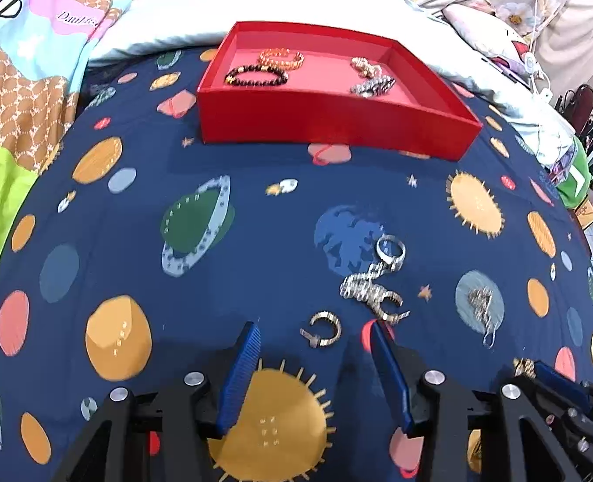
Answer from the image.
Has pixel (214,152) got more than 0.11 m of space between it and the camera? Yes
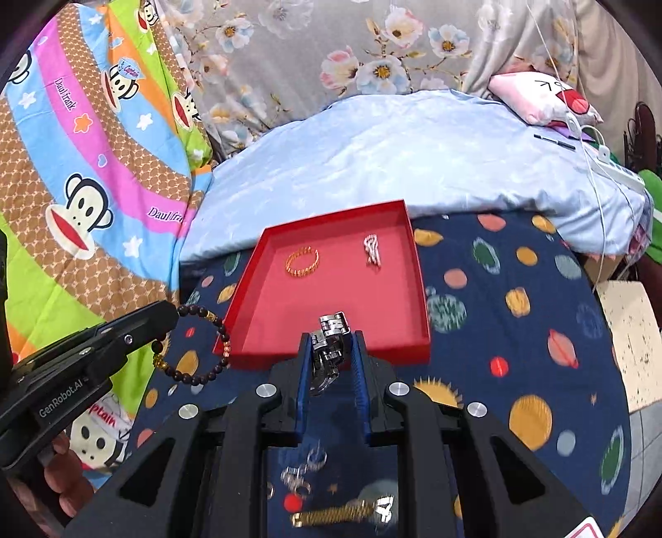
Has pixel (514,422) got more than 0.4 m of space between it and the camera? No
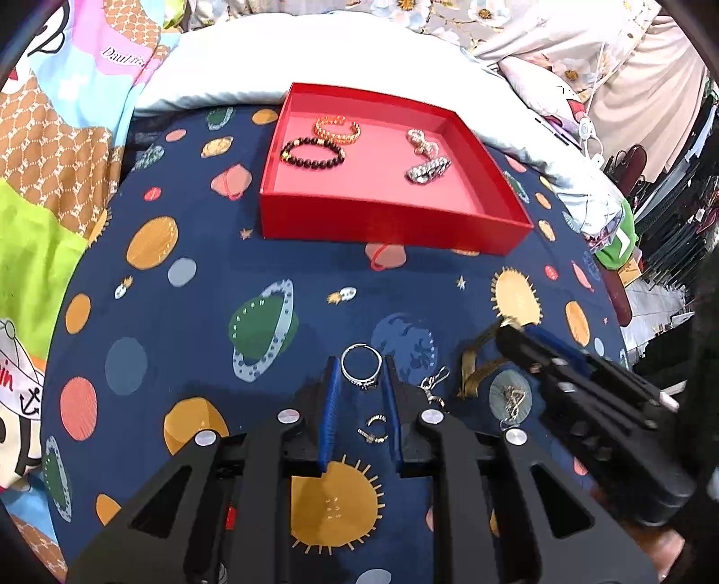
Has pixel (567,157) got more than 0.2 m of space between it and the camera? Yes
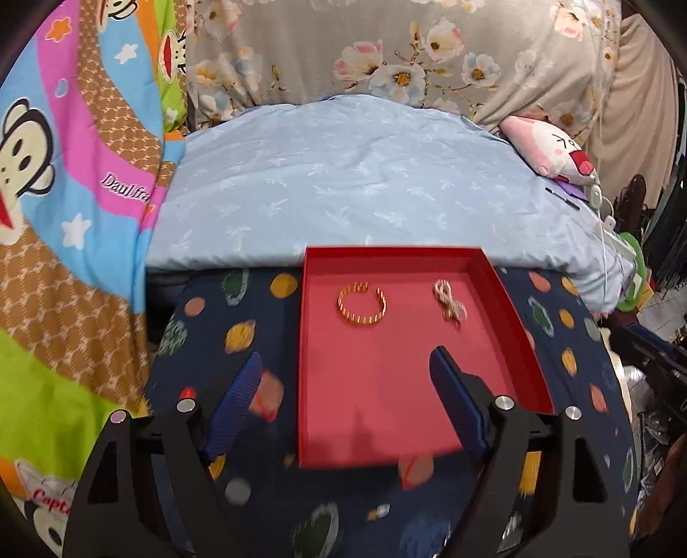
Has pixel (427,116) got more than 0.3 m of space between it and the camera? Yes
